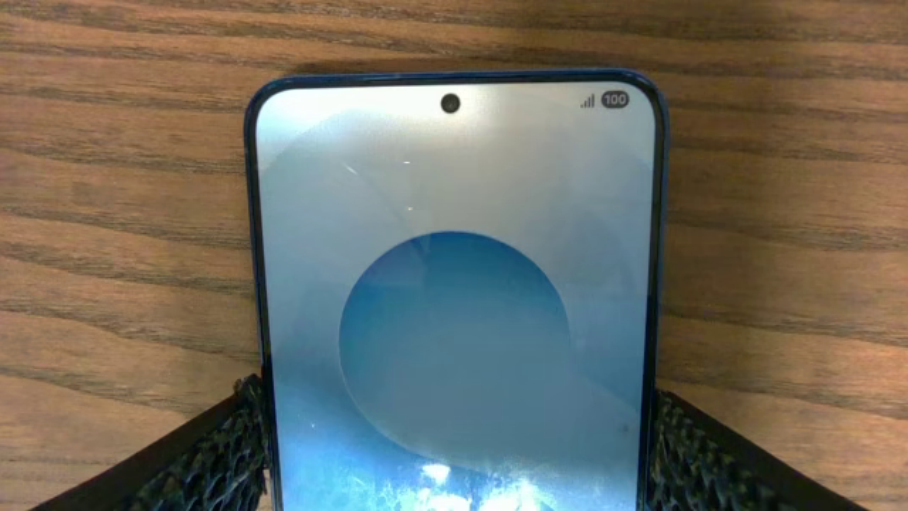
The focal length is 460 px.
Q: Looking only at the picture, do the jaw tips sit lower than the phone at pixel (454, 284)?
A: yes
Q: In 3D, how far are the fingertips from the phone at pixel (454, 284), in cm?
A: ~2.9 cm
